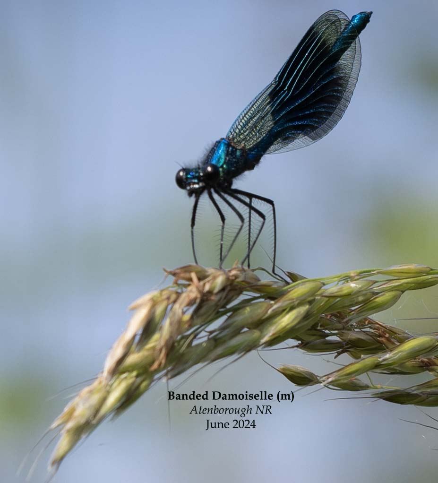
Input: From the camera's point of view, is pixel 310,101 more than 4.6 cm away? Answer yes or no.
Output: Yes
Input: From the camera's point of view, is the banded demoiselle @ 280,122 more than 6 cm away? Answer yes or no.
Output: Yes
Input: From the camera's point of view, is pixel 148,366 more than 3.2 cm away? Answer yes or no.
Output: Yes
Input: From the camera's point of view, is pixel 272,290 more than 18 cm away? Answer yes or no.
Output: No
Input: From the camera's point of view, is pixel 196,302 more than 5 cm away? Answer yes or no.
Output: Yes
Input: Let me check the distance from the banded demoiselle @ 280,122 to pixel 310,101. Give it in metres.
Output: 0.005 m
